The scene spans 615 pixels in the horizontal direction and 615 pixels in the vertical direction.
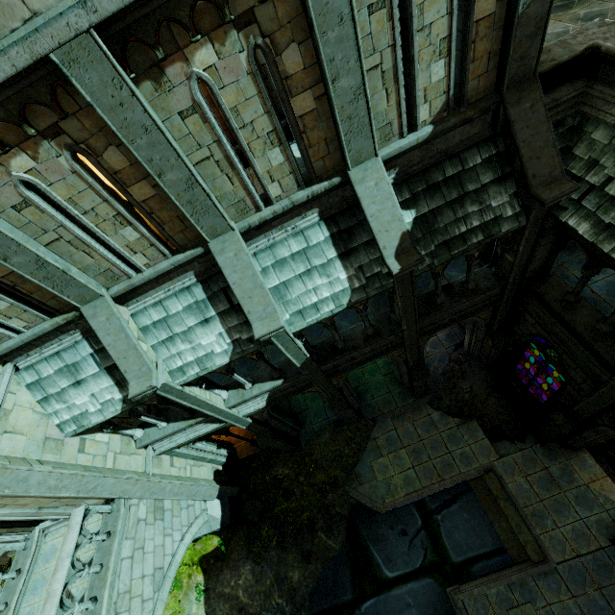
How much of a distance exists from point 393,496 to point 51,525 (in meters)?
11.8

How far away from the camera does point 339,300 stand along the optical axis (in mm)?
7332

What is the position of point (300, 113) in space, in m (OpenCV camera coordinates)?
(-0.12, -3.33, 5.29)

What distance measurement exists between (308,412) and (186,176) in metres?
12.5

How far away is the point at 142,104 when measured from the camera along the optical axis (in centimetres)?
434

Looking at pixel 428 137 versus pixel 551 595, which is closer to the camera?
pixel 428 137

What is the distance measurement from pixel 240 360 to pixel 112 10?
9.71 metres

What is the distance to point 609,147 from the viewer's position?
5.96 meters

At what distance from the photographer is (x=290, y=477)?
13.7m

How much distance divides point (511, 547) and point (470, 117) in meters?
13.5

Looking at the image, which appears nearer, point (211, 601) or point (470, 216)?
point (470, 216)

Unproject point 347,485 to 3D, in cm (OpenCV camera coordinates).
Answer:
(170, 758, 1307)

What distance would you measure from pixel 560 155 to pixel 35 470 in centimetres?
1336

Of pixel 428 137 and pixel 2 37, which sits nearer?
pixel 2 37

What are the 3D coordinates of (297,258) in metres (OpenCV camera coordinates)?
(-0.23, -1.14, 7.07)

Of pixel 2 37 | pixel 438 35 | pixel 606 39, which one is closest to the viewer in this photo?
pixel 2 37

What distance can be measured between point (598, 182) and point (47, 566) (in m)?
16.9

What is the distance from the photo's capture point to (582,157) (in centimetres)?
636

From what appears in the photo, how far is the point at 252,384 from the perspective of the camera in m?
9.71

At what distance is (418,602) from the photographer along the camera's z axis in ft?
35.4

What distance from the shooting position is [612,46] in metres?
5.59

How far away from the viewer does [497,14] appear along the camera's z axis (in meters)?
5.03

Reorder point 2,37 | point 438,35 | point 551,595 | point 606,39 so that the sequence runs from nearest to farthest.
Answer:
point 2,37 < point 438,35 < point 606,39 < point 551,595
